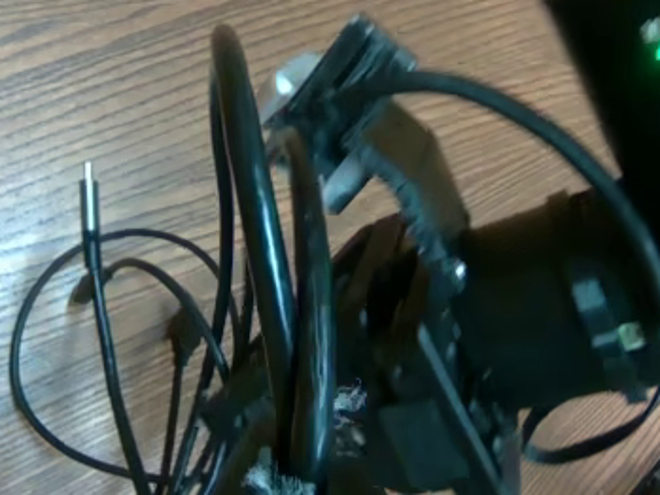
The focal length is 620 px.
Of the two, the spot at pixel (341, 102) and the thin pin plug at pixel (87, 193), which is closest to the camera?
the spot at pixel (341, 102)

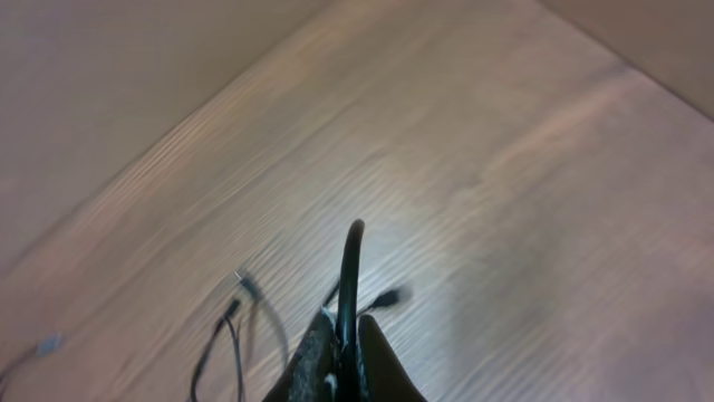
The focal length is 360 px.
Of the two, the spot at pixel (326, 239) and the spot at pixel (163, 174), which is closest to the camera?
the spot at pixel (326, 239)

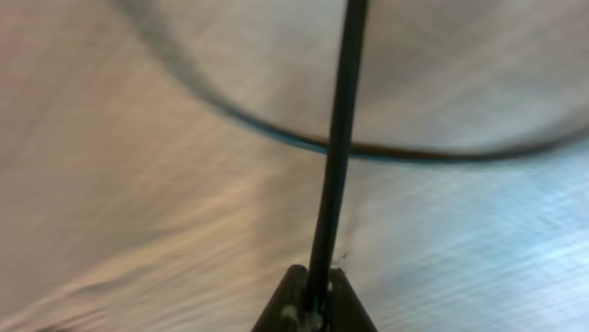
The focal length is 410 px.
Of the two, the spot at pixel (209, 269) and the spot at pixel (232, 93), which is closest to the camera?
the spot at pixel (232, 93)

